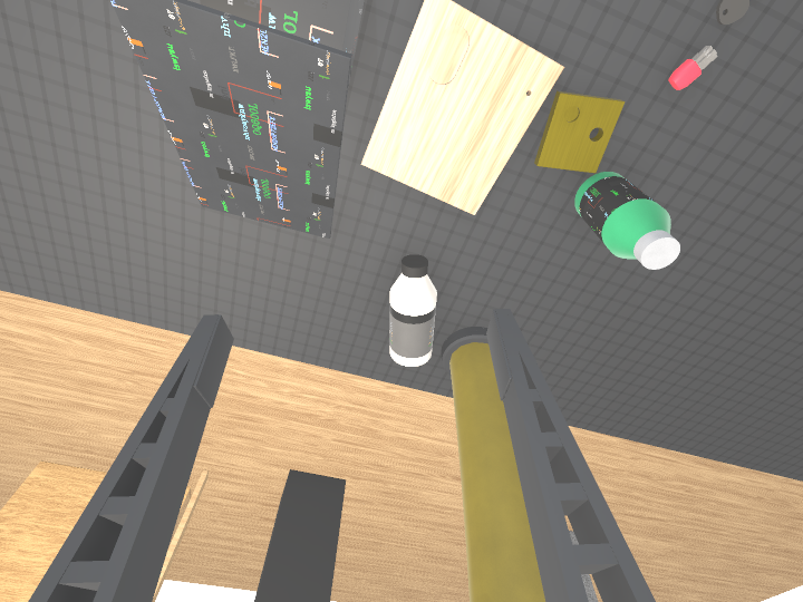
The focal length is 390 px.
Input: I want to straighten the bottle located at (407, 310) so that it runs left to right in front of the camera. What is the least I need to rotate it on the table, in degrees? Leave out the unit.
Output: 89
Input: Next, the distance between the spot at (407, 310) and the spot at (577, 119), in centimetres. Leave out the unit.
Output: 25.1
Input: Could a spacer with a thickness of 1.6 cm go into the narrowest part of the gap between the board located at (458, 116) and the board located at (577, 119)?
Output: No.
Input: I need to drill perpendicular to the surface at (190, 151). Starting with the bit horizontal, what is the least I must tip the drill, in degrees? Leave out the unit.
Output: 57
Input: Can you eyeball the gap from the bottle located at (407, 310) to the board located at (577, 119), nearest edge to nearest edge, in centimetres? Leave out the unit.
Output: 14.6
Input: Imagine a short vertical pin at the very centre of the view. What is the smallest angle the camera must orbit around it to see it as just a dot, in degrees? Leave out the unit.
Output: 36
